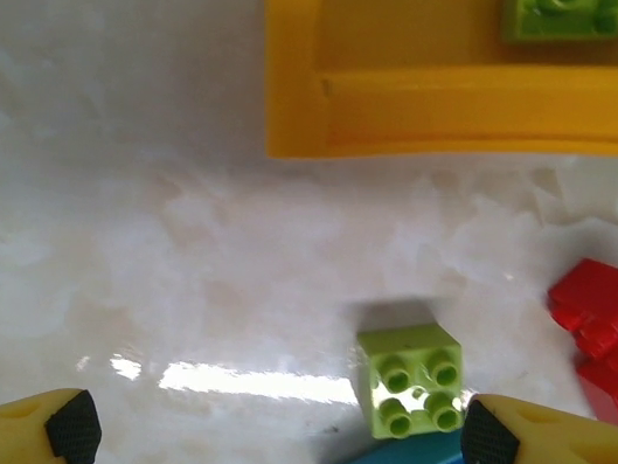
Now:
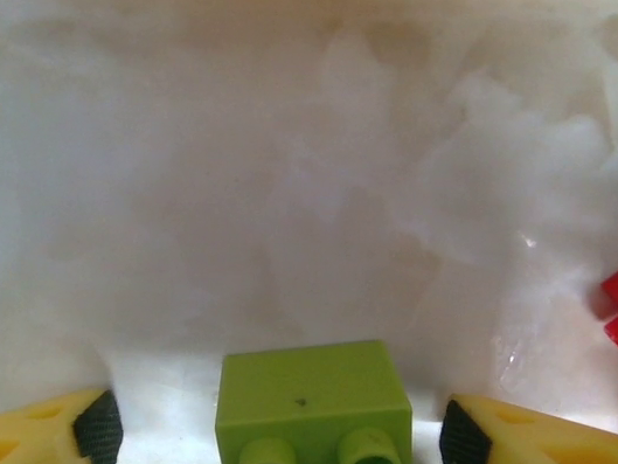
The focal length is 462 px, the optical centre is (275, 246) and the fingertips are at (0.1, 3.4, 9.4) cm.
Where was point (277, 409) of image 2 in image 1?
[397, 349]
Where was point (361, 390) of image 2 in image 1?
[435, 341]
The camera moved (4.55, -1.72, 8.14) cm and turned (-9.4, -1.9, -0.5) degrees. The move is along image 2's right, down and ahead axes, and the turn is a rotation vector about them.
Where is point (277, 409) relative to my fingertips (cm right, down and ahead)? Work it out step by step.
In image 1: (397, 349)
Lens distortion: small
With the camera's turn undone = (397, 349) rotated by (9.4, 1.9, 0.5) degrees = (410, 273)
Shift in y = 273 - 409 = -136 px
Pixels from centre = 273 - 246 = 27 px
Depth = (focal length * move down - pixels from centre * move ahead) / shift = (462 * (-1.72) - 27 * 8.14) / (-136) = (-794.64 - 219.78) / (-136) = -1014.42 / (-136) = 7.5 cm
Right of the camera = (x - centre x) * depth / focal length = (277 - 275) * 7.5 / 462 = 0.0 cm
Down from the camera = (y - centre y) * depth / focal length = (409 - 246) * 7.5 / 462 = 2.6 cm
Offset = (right, down, depth) - fingertips = (0.0, 2.6, 7.5) - (0.1, 3.4, 9.4) = (-0.1, -0.8, -1.9) cm
Between the fingers? maybe
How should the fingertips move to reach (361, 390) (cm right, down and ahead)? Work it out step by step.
In image 1: (435, 341)
Lens distortion: small
With the camera's turn undone = (435, 341) rotated by (9.4, 1.9, 0.5) degrees = (448, 266)
Shift in y = 266 - 390 = -124 px
Pixels from centre = 266 - 246 = 20 px
Depth = (focal length * move down - pixels from centre * move ahead) / shift = (462 * (-1.72) - 20 * 8.14) / (-124) = (-794.64 - 162.8) / (-124) = -957.44 / (-124) = 7.7 cm
Right of the camera = (x - centre x) * depth / focal length = (361 - 275) * 7.7 / 462 = 1.4 cm
Down from the camera = (y - centre y) * depth / focal length = (390 - 246) * 7.7 / 462 = 2.4 cm
Offset = (right, down, depth) - fingertips = (1.4, 2.4, 7.7) - (0.1, 3.4, 9.4) = (1.3, -1.0, -1.7) cm
Between the fingers? maybe
